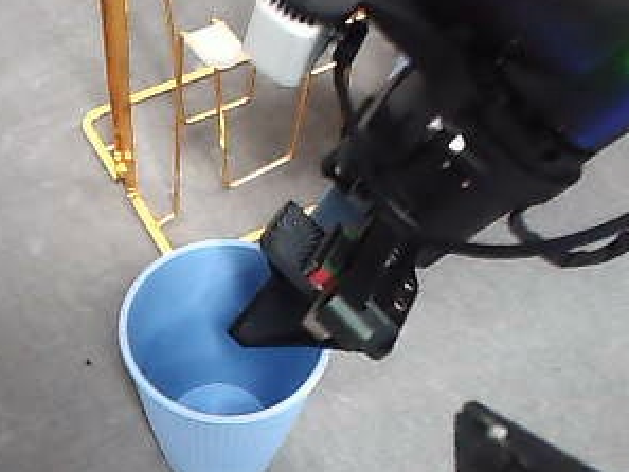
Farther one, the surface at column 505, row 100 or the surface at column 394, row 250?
The surface at column 394, row 250.

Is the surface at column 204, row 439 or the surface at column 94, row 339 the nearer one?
The surface at column 204, row 439.

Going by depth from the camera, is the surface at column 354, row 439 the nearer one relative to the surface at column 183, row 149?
Yes.

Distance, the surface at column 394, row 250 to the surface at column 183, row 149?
Approximately 244 mm.

